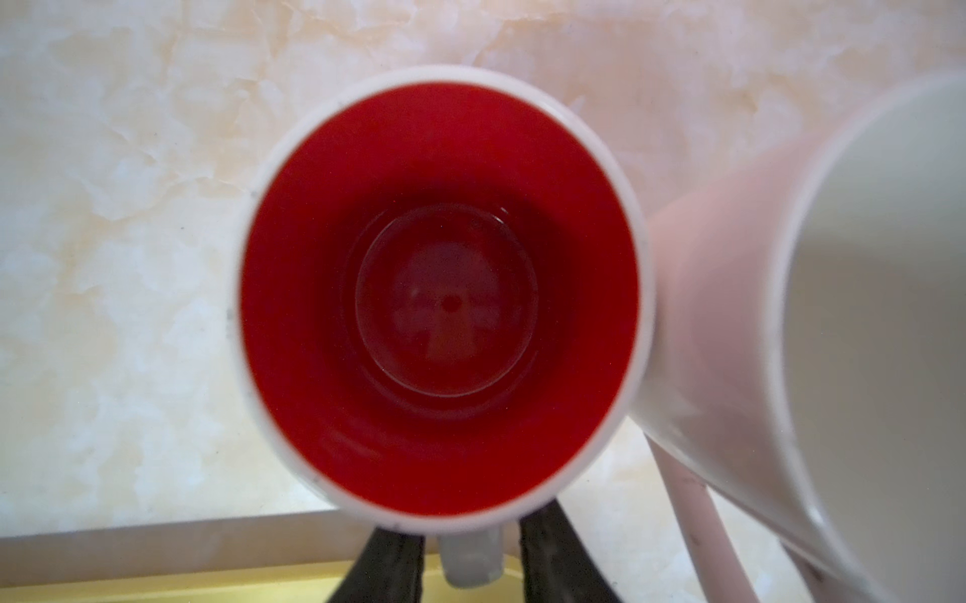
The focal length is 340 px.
tool-frame move to the red-lined mug near 440,315 = 0.013 m to the left, 0.021 m up and 0.051 m forward
the handle near 461,558 fingertip range = 0.021 m
